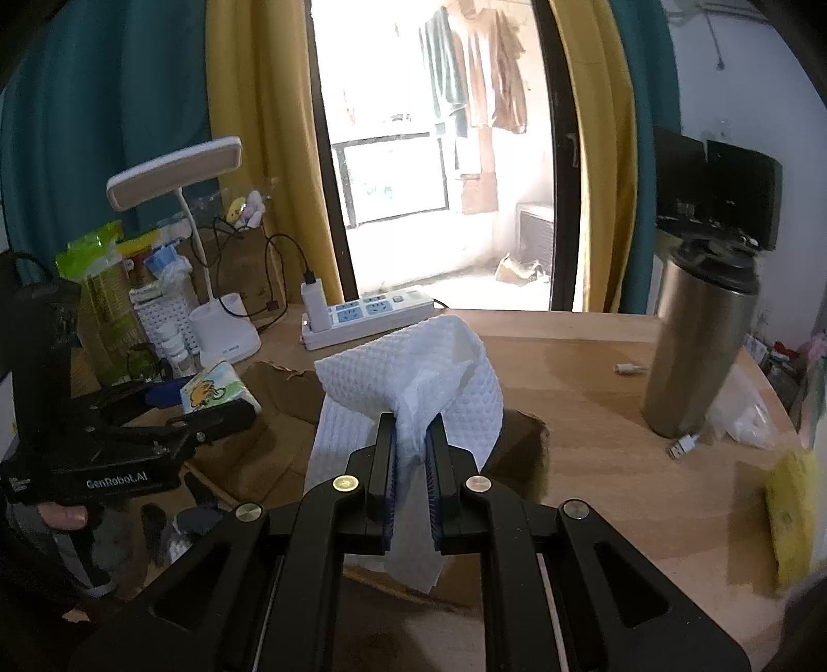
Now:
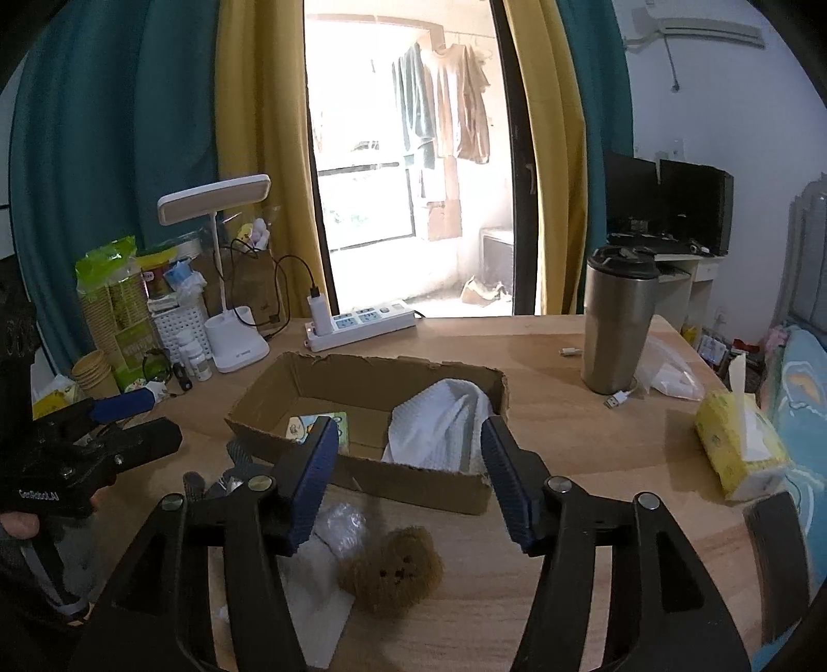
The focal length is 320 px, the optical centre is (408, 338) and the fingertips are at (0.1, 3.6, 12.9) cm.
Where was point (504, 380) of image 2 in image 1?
[545, 435]
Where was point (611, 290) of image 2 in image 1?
[698, 301]
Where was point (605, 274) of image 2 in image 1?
[694, 278]
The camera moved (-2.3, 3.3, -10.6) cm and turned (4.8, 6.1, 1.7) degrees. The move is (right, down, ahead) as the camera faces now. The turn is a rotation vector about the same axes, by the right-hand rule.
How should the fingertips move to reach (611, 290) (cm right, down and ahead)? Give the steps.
In image 1: (698, 301)
Lens distortion: noticeable, but triangulation still works here
Without the rotation = (698, 301) rotated by (-4.8, -6.1, -1.7) degrees = (639, 323)
Disparity in y = 323 - 290 = 33 px
Pixels from centre = 323 - 338 = -15 px
Depth = (focal length · move down - pixels from centre · move ahead) / disparity = (320 · 3.3 - (-15) · (-10.6)) / 33 = (1056 - 159) / 33 = 897 / 33 = 27.2 cm
Right of the camera ≈ 20.4 cm
Down from the camera ≈ -4.8 cm
Offset = (right, down, depth) - fingertips = (20.4, -4.8, 27.2) - (0.1, 3.6, 12.9) = (20.3, -8.4, 14.3) cm
Between the fingers? no
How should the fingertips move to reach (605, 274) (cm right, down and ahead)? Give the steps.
In image 1: (694, 278)
Lens distortion: too large to triangulate
Depth by eye ≈ 27.6 cm
Right of the camera ≈ 19.9 cm
Down from the camera ≈ -6.4 cm
Offset = (right, down, depth) - fingertips = (19.9, -6.4, 27.6) - (0.1, 3.6, 12.9) = (19.8, -10.0, 14.7) cm
Between the fingers? no
